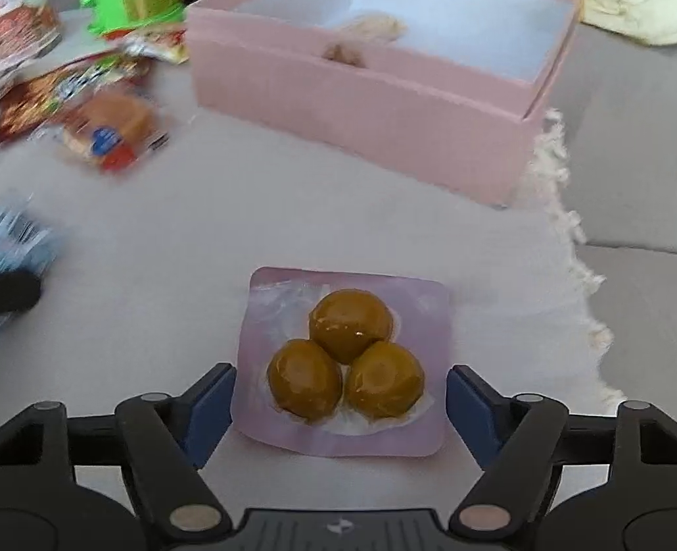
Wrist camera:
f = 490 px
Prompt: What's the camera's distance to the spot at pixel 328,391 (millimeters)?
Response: ~146 mm

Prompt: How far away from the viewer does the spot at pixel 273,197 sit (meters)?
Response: ~0.231 m

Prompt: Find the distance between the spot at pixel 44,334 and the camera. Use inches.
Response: ~7.1 in

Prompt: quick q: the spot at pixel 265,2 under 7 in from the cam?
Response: no

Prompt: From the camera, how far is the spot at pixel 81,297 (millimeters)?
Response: ~193 mm

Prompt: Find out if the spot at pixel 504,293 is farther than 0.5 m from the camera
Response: no

